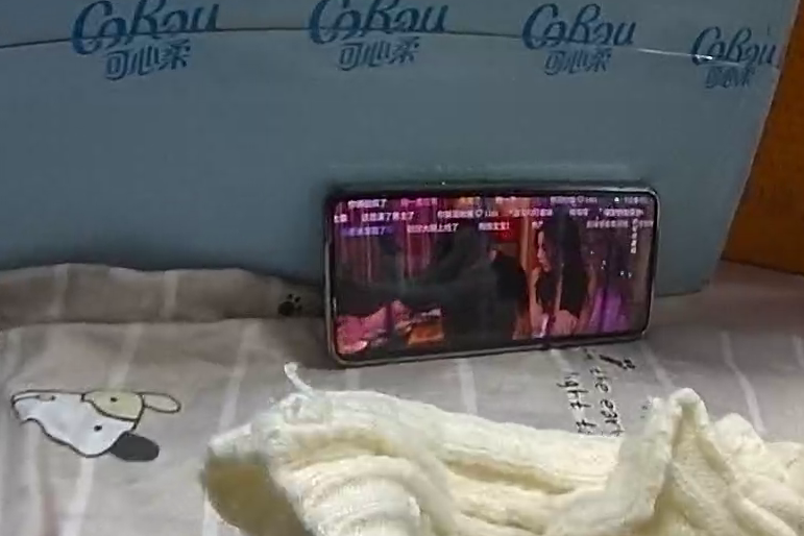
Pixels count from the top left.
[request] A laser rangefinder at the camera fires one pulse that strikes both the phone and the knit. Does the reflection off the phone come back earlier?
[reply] no
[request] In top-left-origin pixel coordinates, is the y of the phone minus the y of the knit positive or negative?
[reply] negative
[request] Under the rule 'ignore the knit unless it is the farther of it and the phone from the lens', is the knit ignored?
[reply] yes
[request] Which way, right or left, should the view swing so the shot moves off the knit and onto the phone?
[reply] right
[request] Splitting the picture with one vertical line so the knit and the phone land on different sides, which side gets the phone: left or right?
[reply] right
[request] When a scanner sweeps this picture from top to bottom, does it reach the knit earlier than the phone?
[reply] no
